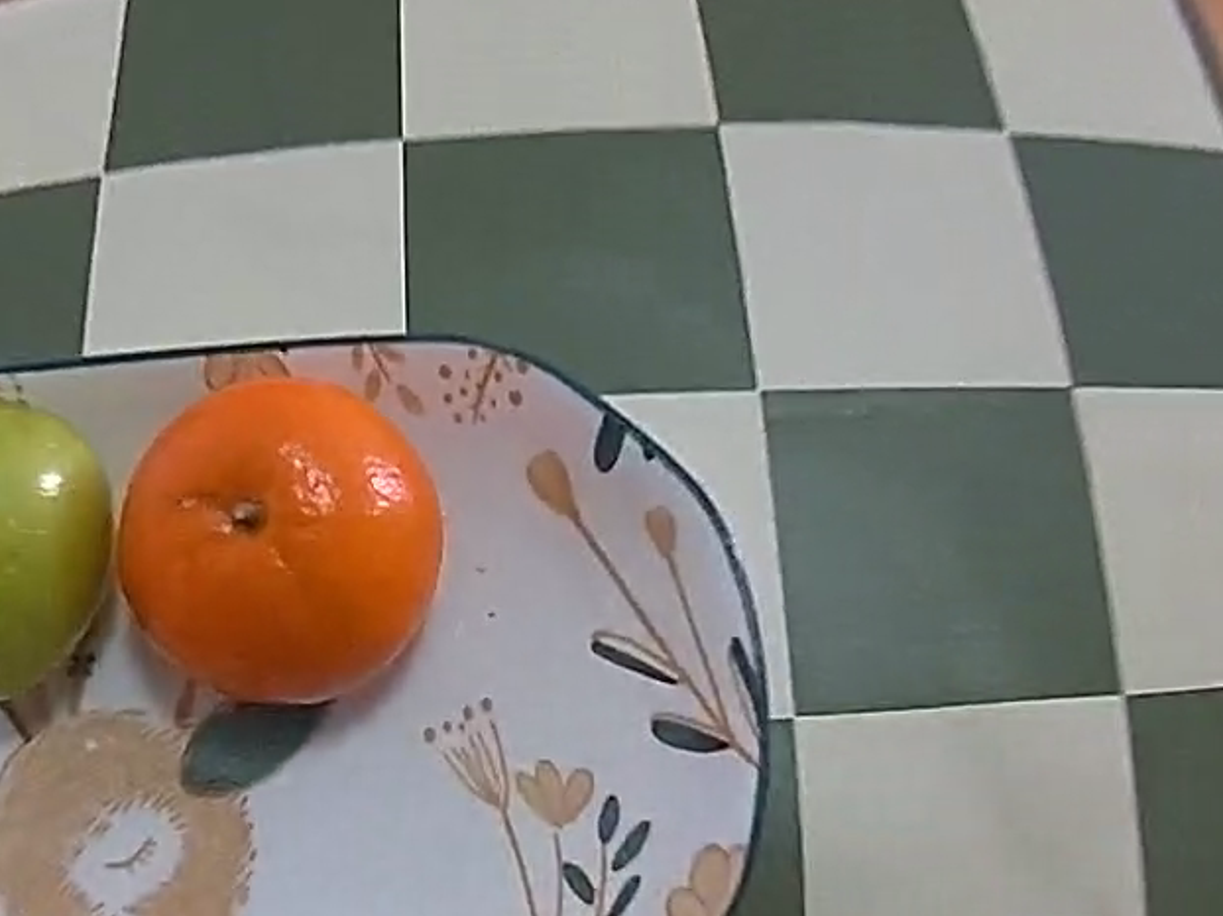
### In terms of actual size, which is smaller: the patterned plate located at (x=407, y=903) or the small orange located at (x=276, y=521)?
the small orange

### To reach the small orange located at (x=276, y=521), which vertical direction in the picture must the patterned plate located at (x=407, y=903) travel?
up

